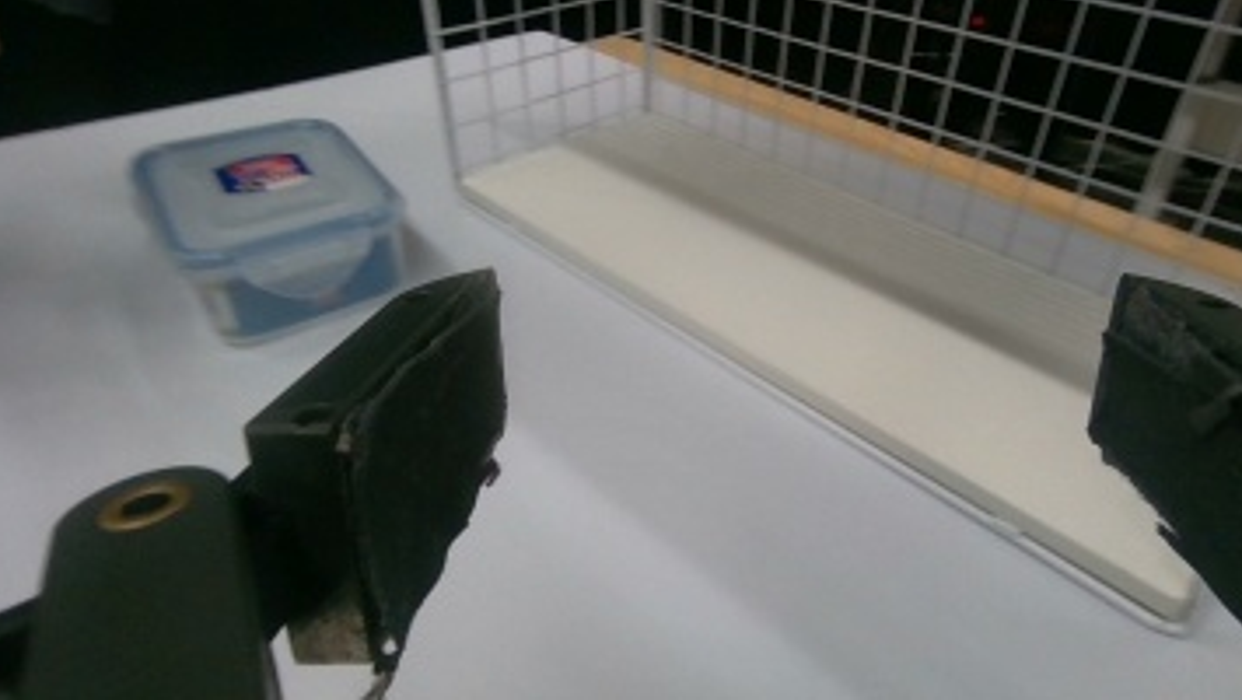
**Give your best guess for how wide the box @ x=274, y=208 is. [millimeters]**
My estimate is 88 mm.

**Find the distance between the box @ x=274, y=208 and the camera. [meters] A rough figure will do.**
The camera is 0.32 m from the box @ x=274, y=208.

